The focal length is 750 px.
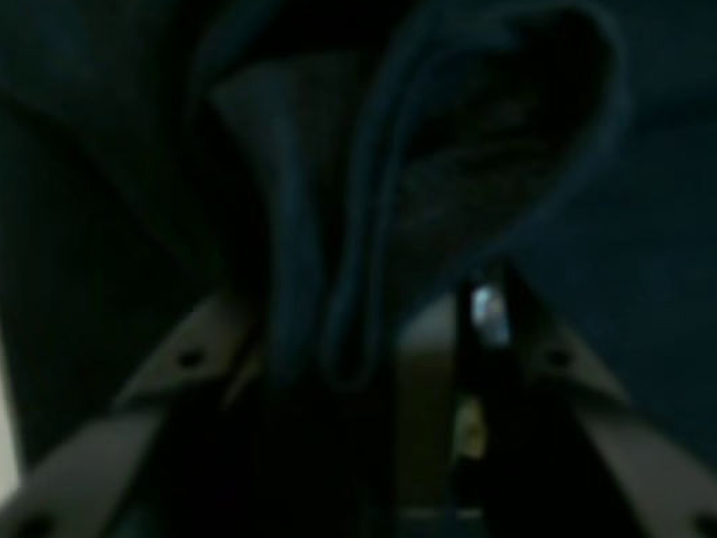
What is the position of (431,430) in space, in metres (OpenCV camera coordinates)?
(0.010, 0.022, 0.101)

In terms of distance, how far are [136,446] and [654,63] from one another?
0.462ft

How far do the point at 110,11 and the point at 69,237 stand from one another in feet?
0.16

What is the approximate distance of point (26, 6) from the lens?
0.523 feet

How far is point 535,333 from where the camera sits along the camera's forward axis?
0.10 meters

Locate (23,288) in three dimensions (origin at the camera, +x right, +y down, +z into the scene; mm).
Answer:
(-73, 4, 166)

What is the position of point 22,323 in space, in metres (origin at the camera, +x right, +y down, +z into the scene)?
(-0.074, 0.012, 0.166)

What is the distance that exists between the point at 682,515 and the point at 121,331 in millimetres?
128

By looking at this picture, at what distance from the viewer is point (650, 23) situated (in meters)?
0.17

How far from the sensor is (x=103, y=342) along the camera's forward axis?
164 mm

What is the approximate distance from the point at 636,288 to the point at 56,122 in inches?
5.25

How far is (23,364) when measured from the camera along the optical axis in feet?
0.55

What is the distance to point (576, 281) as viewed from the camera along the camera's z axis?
17.0 centimetres

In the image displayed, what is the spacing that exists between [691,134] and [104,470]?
0.15 meters

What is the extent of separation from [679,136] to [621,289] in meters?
0.04

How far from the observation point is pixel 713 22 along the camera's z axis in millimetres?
167

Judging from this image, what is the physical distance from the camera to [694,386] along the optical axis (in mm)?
172

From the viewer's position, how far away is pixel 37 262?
16.5 centimetres
